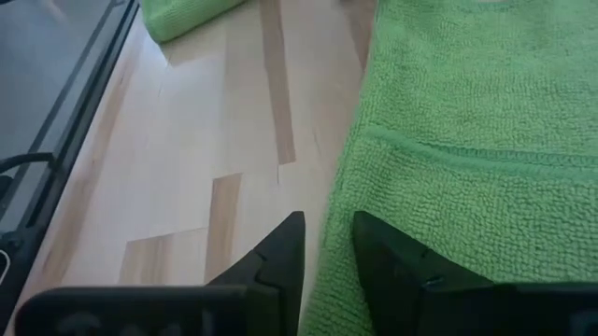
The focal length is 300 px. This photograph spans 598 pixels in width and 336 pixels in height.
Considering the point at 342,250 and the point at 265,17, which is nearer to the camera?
the point at 342,250

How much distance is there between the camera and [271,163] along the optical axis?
0.486ft

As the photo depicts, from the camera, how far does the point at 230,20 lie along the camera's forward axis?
0.775 ft

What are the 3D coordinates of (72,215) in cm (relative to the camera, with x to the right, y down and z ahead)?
(-12.3, 2.5, 16.2)

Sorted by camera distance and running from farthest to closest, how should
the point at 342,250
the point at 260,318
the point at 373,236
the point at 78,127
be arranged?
1. the point at 78,127
2. the point at 342,250
3. the point at 373,236
4. the point at 260,318

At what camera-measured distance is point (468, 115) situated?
0.417ft

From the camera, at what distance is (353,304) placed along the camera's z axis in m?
0.095

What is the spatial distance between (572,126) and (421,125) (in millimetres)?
54

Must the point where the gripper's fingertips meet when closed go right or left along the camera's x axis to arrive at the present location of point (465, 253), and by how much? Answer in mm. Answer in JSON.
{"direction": "right", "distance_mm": 44}

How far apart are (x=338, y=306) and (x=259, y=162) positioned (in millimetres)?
79

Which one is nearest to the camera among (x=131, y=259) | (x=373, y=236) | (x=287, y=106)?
(x=373, y=236)

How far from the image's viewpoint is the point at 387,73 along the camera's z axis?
0.145 metres

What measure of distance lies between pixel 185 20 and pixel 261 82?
10.4 cm

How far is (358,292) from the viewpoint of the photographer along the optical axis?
9.7 centimetres

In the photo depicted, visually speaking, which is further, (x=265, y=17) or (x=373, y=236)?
(x=265, y=17)

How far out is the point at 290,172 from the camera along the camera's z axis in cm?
14.2

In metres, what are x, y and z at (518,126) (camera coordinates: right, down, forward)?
(0.086, -0.017, 0.119)

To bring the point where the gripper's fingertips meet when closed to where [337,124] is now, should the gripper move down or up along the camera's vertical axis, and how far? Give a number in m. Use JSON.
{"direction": "up", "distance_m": 0.041}

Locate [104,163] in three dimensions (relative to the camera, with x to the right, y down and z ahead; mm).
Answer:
(-117, -3, 179)

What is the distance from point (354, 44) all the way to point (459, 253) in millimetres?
134

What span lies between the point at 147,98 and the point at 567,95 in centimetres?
23.0

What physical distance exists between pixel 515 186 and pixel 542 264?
0.028 m

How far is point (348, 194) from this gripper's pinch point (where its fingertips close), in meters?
0.013

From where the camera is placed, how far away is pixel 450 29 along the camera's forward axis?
15.7 cm

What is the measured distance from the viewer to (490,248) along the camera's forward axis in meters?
0.098

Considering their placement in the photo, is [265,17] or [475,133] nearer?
[475,133]

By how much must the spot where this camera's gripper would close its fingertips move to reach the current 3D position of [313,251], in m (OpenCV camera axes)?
(-0.006, 0.014, 0.010)
